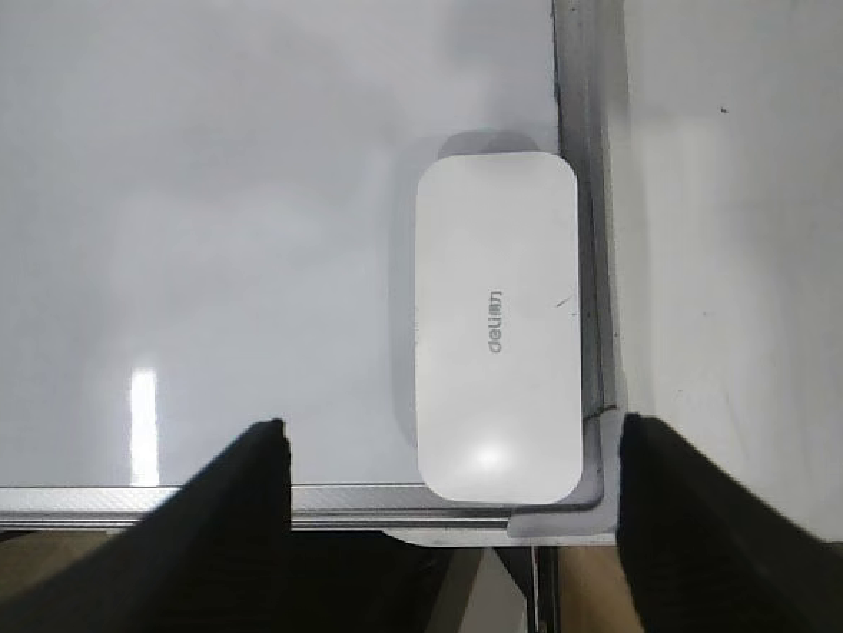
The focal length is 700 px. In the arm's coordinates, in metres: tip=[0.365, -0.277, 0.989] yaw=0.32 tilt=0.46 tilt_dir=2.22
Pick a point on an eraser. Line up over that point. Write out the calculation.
Eraser: at (497, 367)
Going straight down, the gripper lands at: (502, 387)
Error right in the image ≈ -0.002 m
Error up in the image ≈ 0.007 m
Image right, in the arm's axes = (cos(yaw), sin(yaw)) = (cos(0.32), sin(0.32)) = (0.949, 0.315)
Image up, in the arm's axes = (-sin(yaw), cos(yaw)) = (-0.315, 0.949)
Move = error right × image right + error up × image up = -0.002 × (0.949, 0.315) + 0.007 × (-0.315, 0.949) = (-0.004, 0.006) m
New position = tip + move = (0.365, -0.277) + (-0.004, 0.006) = (0.361, -0.271) m
Distance to move = √((-0.004)² + 0.006²) = 0.007 m
Lined up to begin with (within 0.02 m)? 0.007 < 0.02, so yes
